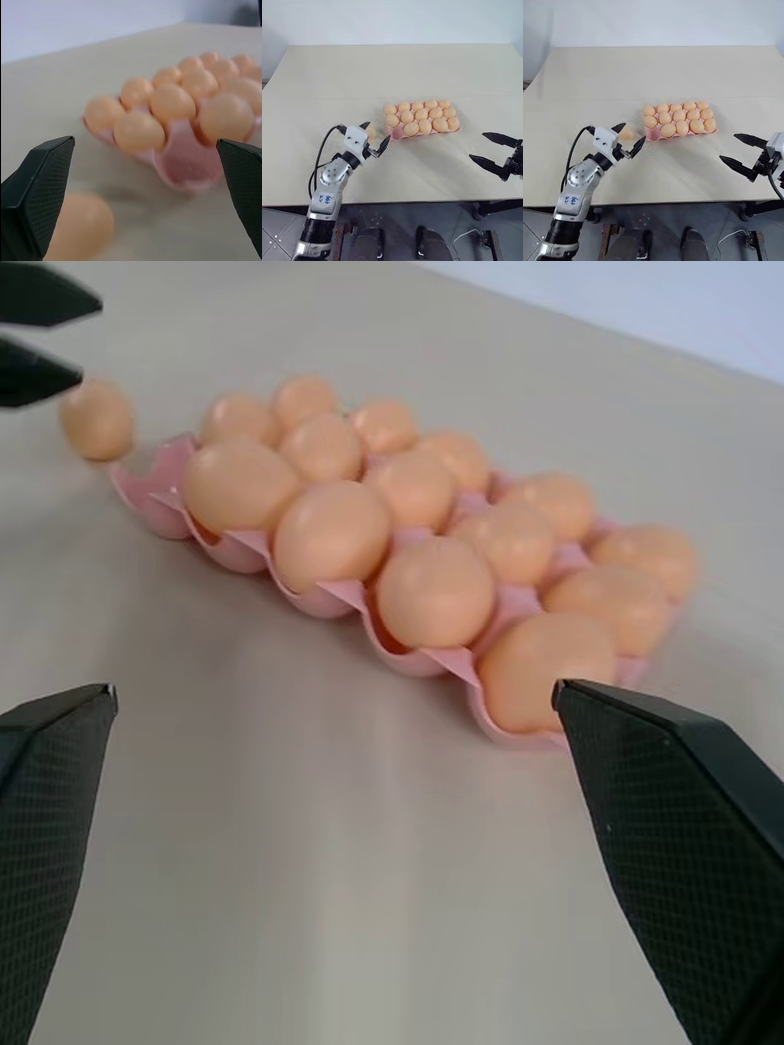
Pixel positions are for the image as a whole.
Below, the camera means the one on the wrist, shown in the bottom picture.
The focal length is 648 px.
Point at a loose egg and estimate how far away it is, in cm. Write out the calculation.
Pixel: (95, 419)
Edges: (69, 444), (127, 402)
Size in pixels = sqrt((127 - 69)**2 + (444 - 402)**2) = 72 px
Real size ~ 3.5 cm
Depth = focal length * real size / size in pixels = 648 * 3.5 / 72 = 31.5 cm
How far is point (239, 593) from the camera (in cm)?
28.2
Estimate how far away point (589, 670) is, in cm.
20.8
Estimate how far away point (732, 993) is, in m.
0.063
